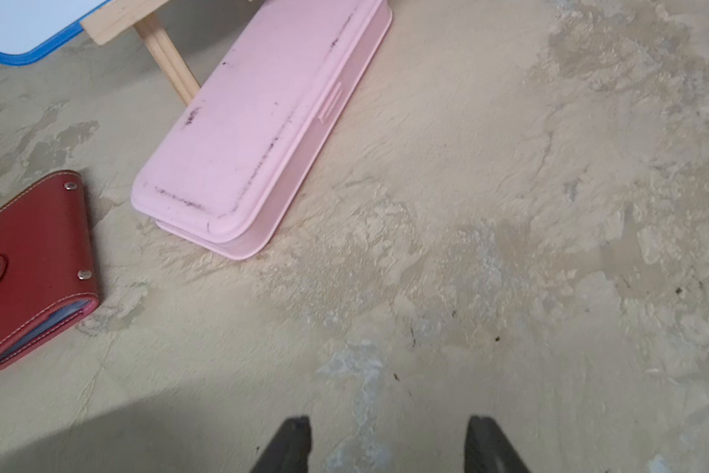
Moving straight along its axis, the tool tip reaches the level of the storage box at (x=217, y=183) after 14.8 centimeters.
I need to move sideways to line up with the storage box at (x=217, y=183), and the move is 9.5 centimeters left.
